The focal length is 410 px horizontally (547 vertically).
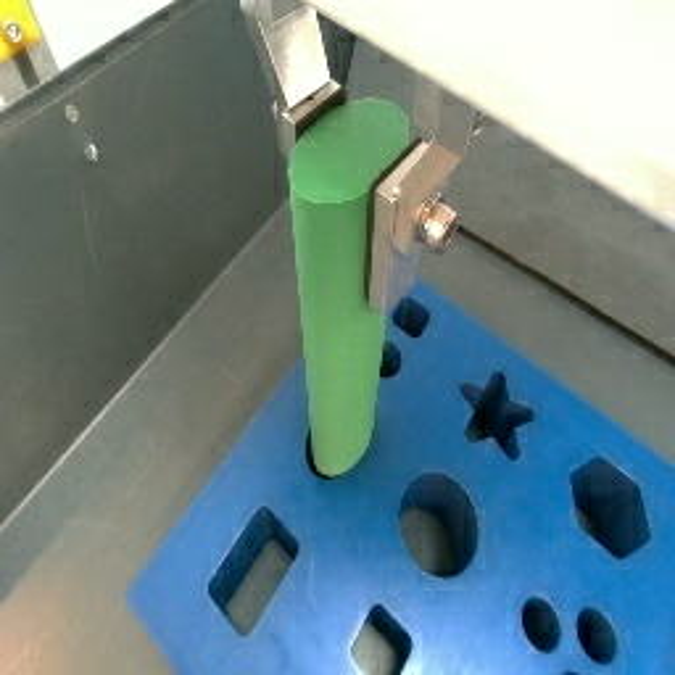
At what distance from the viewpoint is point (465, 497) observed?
9.14 inches

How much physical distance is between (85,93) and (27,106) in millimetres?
31

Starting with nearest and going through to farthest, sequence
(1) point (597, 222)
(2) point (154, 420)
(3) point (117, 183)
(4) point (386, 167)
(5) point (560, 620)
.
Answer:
(4) point (386, 167), (5) point (560, 620), (3) point (117, 183), (2) point (154, 420), (1) point (597, 222)

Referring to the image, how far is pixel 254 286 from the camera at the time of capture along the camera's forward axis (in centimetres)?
35.8

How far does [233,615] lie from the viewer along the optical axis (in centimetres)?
24.3

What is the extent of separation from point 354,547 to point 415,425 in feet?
0.22

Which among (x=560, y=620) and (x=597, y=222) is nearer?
(x=560, y=620)

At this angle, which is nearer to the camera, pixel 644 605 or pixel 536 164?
pixel 644 605

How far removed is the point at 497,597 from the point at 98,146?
302 mm

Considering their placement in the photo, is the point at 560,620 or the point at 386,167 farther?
the point at 560,620

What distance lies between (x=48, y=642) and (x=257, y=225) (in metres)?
0.28

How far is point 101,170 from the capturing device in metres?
0.26

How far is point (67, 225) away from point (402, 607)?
25.6cm

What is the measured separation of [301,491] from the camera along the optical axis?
0.751 ft

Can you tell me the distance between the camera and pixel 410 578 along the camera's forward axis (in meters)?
0.21

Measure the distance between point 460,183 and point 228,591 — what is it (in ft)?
1.04

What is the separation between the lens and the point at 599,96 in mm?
64

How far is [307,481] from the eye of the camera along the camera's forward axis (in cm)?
23.2

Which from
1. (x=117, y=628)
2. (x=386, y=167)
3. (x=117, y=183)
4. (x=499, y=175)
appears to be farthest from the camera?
(x=499, y=175)

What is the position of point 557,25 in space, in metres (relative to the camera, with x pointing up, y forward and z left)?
(0.037, 0.065, -0.036)

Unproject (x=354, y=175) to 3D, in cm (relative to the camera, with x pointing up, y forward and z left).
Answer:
(3.3, 11.3, -0.7)

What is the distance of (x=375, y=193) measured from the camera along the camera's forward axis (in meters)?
0.11

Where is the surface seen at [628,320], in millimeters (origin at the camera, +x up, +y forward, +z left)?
(10, 334, -245)
